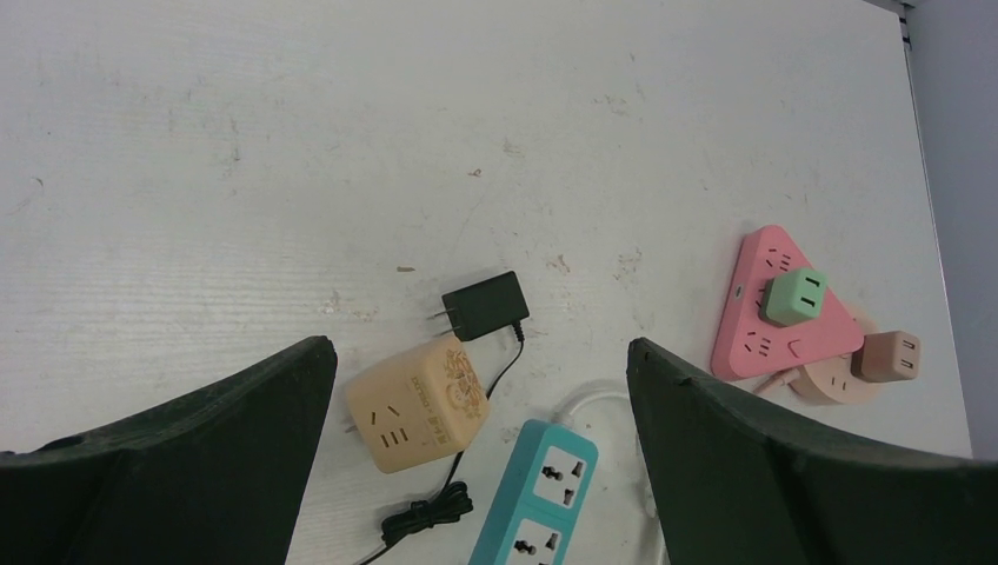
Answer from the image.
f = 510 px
**i need to know: does the green plug @ (x=794, y=291) go farther from the camera or closer to the camera when it's moved to the tan plug @ (x=417, y=403)?
(A) closer (B) farther**
(A) closer

**After the gripper moves 190 mm in its pointing direction, are the fingertips short of the point level with the black adapter?
(A) Yes (B) No**
(B) No

**To get the tan plug @ (x=417, y=403) onto the green plug @ (x=794, y=291), is the required image direction down or up?
(A) down (B) up**
(B) up

**Is the gripper positioned right of where the green plug @ (x=794, y=291) is?
(A) No (B) Yes**
(A) No

**which way should the gripper go, right or left, to give the tan plug @ (x=417, y=403) more room?
(A) right (B) left**
(A) right

**Horizontally in the photo, is the path from the black adapter to the green plug @ (x=794, y=291) to the right or to the left?
(A) left (B) right**
(B) right

**in the picture, is the black adapter down or up relative to the tan plug @ (x=417, y=403)?
(A) up (B) down**
(A) up

